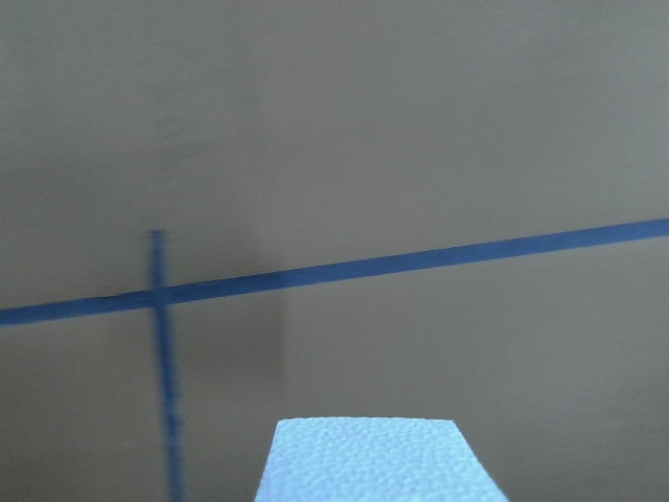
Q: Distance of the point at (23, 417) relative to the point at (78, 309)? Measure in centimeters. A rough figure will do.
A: Best guess: 7cm.
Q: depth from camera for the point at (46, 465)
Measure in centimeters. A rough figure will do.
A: Close to 27cm.
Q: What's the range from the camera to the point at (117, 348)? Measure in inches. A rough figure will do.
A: Close to 11in.
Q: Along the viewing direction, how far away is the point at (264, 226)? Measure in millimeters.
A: About 271mm.
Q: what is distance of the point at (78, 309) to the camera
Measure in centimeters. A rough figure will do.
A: The depth is 27cm.
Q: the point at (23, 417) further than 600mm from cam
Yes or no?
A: No
